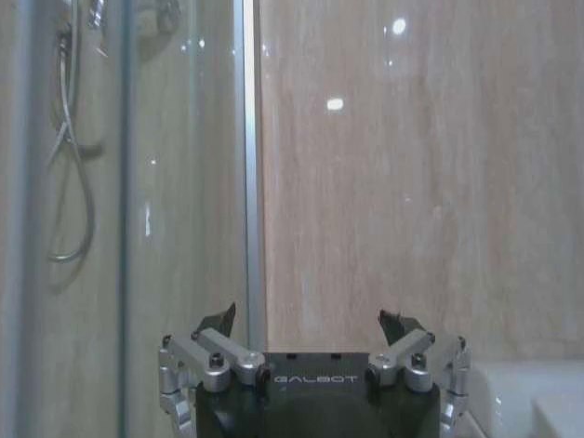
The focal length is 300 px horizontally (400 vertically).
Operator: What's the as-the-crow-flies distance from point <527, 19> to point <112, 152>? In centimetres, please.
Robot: 94.7 cm
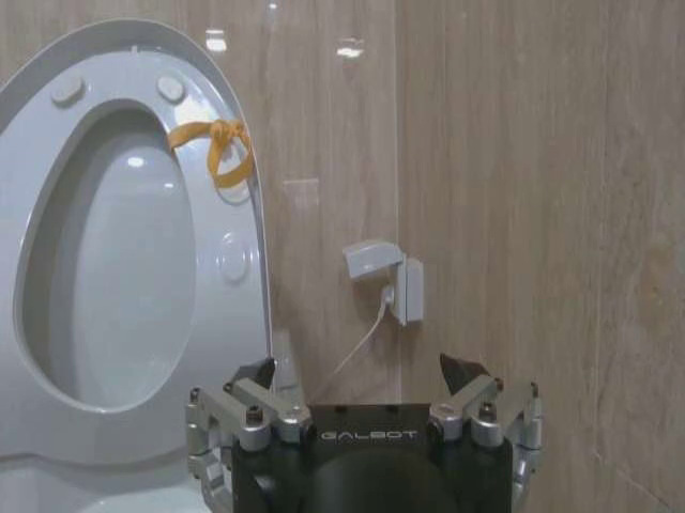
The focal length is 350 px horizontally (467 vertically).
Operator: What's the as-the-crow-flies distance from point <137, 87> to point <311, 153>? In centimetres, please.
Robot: 35.4 cm
